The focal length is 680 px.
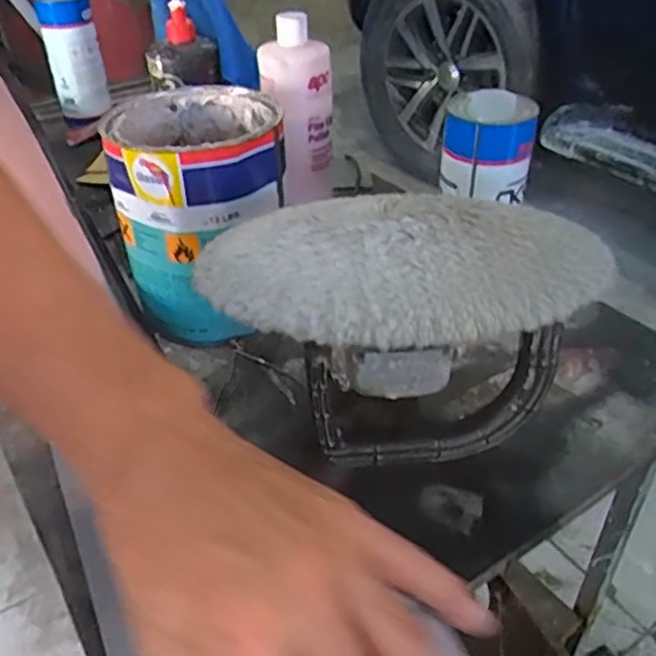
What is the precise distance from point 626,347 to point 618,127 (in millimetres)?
1787

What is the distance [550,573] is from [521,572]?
0.682 ft

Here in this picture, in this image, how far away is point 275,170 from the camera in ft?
2.042

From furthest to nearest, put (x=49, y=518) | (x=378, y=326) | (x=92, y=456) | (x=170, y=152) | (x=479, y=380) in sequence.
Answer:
(x=479, y=380), (x=170, y=152), (x=49, y=518), (x=378, y=326), (x=92, y=456)

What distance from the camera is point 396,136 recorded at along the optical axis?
8.721ft

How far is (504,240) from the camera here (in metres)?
0.393

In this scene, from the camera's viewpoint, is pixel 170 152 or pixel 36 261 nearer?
pixel 36 261

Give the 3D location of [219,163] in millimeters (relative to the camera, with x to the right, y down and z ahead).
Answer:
(-94, -143, 590)

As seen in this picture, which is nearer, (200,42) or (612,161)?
(200,42)

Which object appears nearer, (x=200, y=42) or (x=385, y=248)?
(x=385, y=248)

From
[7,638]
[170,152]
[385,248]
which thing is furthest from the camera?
[7,638]

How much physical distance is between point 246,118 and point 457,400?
0.349 meters

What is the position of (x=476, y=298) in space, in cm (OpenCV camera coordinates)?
(7.3, -1.4, 33.3)

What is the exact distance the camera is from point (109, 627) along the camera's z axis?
39.6cm

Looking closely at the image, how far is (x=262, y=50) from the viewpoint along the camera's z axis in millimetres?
761

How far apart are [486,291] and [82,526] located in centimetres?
31.8

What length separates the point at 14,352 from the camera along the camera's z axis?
0.867 feet

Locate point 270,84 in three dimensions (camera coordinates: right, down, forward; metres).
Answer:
(-0.065, -0.274, 0.762)

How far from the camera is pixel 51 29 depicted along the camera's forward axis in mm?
1113

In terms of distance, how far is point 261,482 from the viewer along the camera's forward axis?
25.9 cm

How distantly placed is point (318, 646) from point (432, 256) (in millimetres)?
211

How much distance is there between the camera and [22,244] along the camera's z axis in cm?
27.7

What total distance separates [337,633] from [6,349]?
6.47 inches
